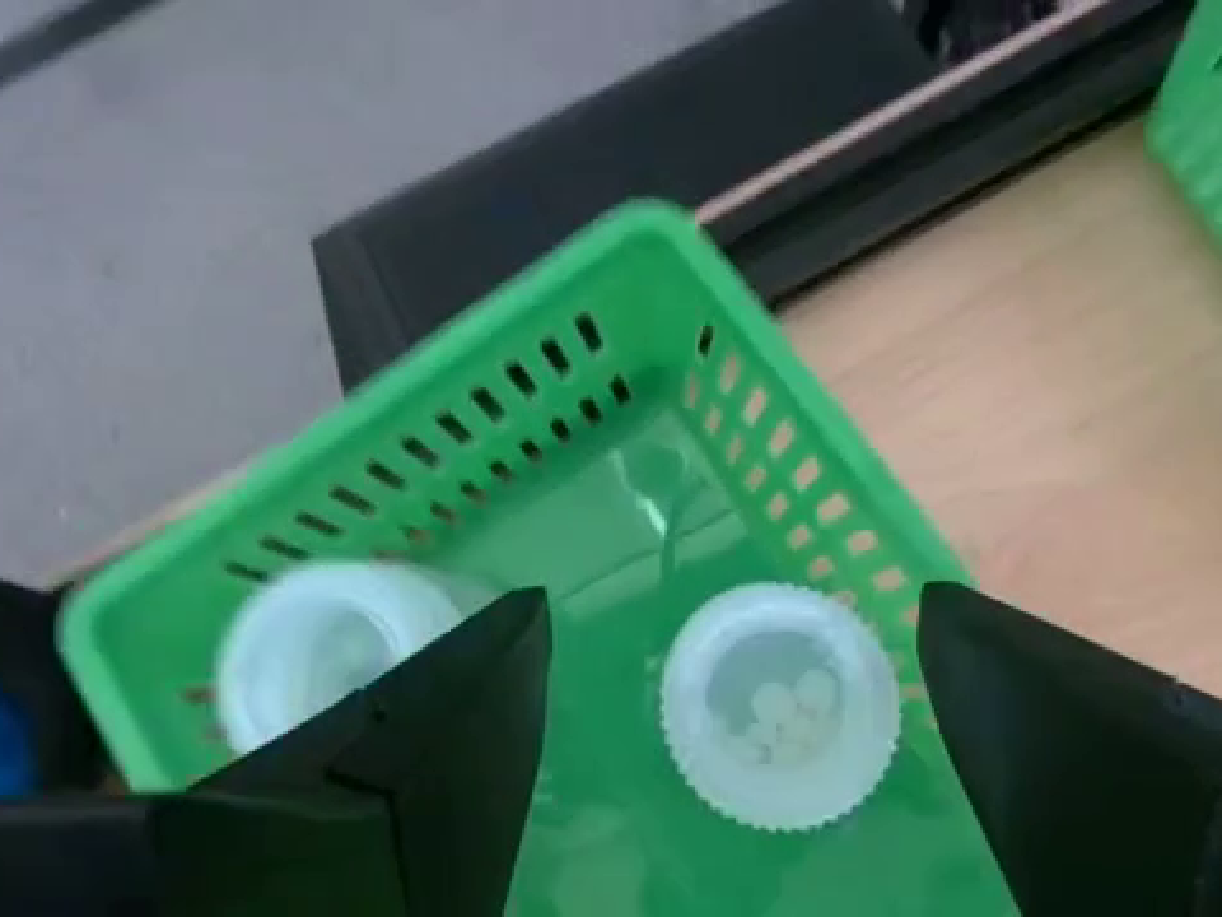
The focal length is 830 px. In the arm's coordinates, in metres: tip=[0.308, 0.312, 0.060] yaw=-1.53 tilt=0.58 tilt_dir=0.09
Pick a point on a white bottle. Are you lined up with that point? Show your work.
White bottle: at (780, 706)
Going straight down, the gripper lands at: (737, 611)
Offset right in the image ≈ 0.006 m
Offset up in the image ≈ -0.012 m
Image right, in the arm's axes = (cos(yaw), sin(yaw)) = (cos(-1.53), sin(-1.53)) = (0.041, -0.999)
Image up, in the arm's axes = (-sin(yaw), cos(yaw)) = (0.999, 0.041)
Move = offset right × image right + offset up × image up = 0.006 × (0.041, -0.999) + (-0.012) × (0.999, 0.041) = (-0.012, -0.006) m
New position = tip + move = (0.308, 0.312) + (-0.012, -0.006) = (0.296, 0.306) m
Distance to move = √((-0.012)² + (-0.006)²) = 0.013 m
Lined up (within 0.02 m)? 0.013 < 0.02, so yes
